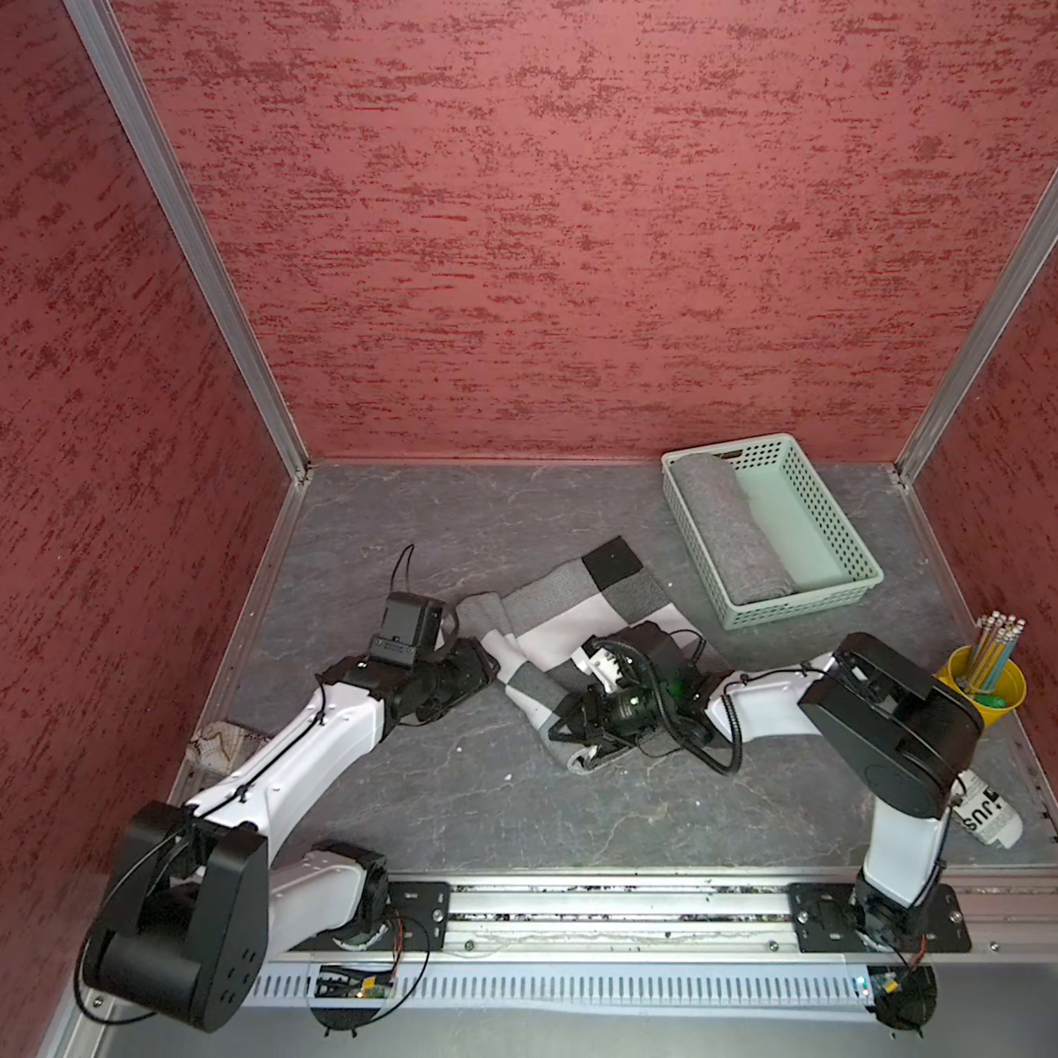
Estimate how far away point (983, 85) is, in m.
0.776
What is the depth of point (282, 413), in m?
1.167
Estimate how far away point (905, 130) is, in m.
0.811
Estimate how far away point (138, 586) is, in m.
0.818
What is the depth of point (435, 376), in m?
1.107
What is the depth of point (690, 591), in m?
1.052
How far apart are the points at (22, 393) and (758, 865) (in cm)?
97.9
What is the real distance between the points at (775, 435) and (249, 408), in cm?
94.0
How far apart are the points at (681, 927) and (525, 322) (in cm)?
86.6
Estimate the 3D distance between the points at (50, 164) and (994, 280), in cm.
123.5
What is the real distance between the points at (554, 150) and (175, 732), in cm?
94.2
